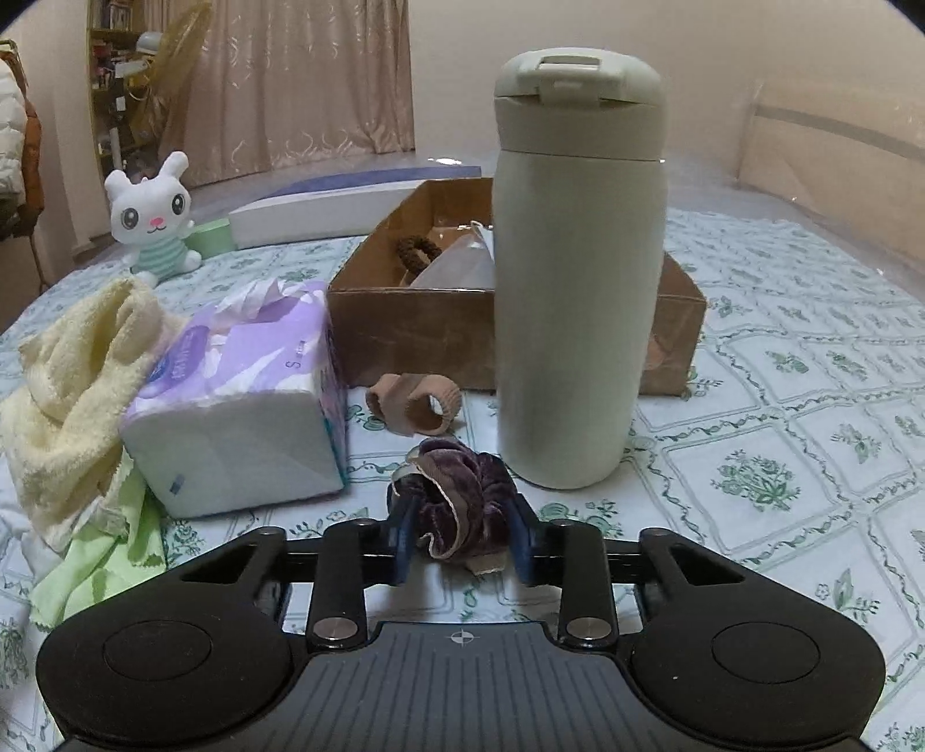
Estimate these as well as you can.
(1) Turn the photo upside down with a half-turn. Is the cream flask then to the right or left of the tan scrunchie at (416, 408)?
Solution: Left.
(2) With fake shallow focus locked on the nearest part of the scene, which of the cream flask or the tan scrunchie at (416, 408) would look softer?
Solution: The tan scrunchie.
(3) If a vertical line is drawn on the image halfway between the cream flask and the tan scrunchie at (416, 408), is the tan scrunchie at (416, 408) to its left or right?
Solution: Left.
